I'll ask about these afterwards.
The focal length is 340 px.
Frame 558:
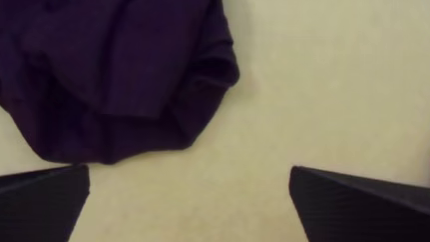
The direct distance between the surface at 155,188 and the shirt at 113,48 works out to 13 cm.
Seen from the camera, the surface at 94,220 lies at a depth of 29 cm.
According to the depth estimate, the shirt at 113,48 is 26 cm from the camera.
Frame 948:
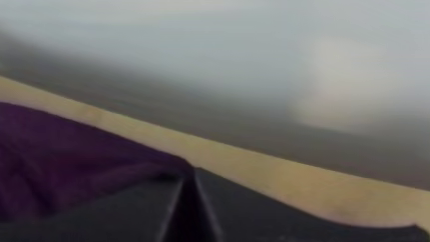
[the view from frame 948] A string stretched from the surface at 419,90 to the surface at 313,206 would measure 14 cm.
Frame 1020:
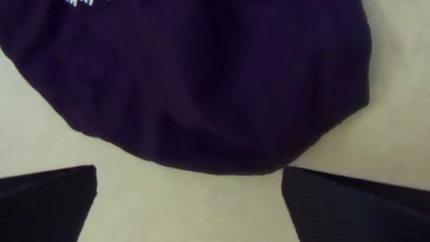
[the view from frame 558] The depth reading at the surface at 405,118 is 37 cm.
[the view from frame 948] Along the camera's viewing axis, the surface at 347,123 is 34 cm out.
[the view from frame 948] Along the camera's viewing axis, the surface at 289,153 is 42 cm out.
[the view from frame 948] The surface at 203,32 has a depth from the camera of 30 cm.
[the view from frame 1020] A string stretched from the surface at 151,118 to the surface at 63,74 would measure 6 cm.
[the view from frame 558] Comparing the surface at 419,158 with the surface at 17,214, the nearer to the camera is the surface at 17,214.
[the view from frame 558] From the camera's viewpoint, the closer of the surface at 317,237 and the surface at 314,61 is the surface at 317,237.
